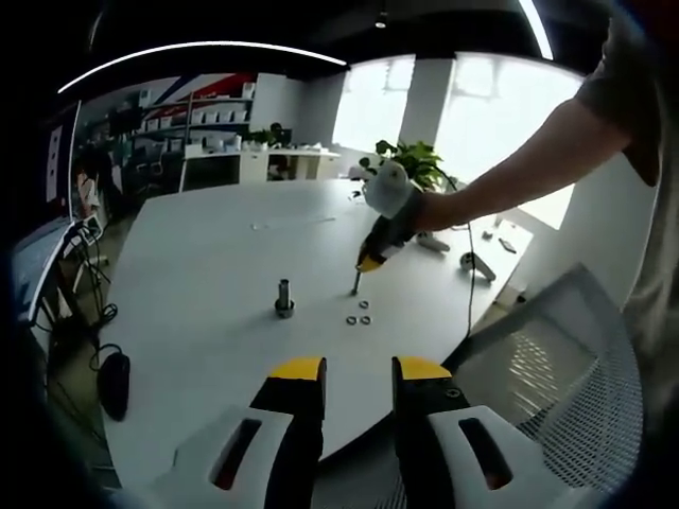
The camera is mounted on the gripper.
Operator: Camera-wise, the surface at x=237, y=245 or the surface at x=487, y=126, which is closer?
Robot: Of the surface at x=237, y=245 and the surface at x=487, y=126, the shallower in depth is the surface at x=237, y=245.
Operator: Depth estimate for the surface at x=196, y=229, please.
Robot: From the viewpoint of this photo, the surface at x=196, y=229 is 0.56 m away.
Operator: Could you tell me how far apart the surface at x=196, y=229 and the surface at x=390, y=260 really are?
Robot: The surface at x=390, y=260 lies at a distance from the surface at x=196, y=229 of about 0.59 m.
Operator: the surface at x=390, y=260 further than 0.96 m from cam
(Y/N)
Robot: N
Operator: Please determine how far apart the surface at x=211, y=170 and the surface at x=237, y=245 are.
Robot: The surface at x=211, y=170 and the surface at x=237, y=245 are 4.81 m apart.
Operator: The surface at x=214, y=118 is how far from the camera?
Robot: The range from the camera to the surface at x=214, y=118 is 3.71 m.
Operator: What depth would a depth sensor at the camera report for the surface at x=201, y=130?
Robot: Relative to the camera, the surface at x=201, y=130 sits at a depth of 3.73 m.
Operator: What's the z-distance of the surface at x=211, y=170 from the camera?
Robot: The camera is separated from the surface at x=211, y=170 by 3.90 m.
